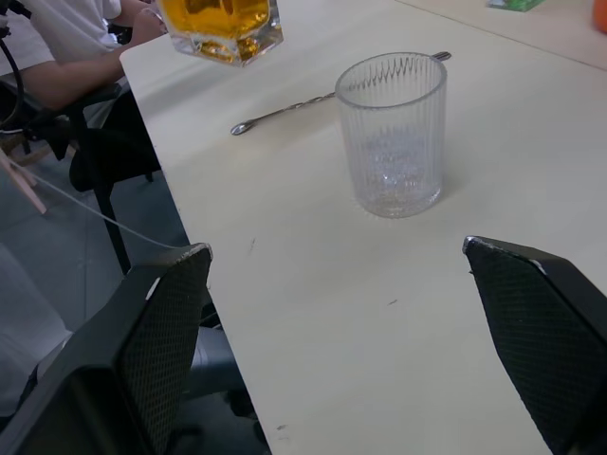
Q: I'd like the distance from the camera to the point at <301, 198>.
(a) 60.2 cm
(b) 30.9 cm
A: b
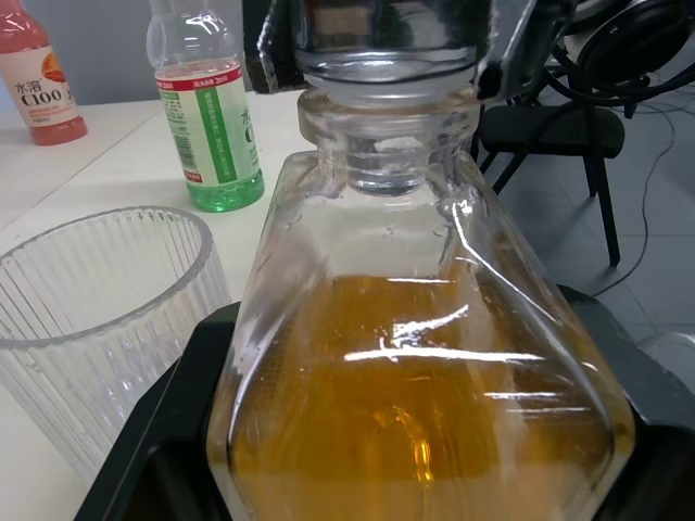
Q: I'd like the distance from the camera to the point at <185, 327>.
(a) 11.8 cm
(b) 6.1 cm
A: a
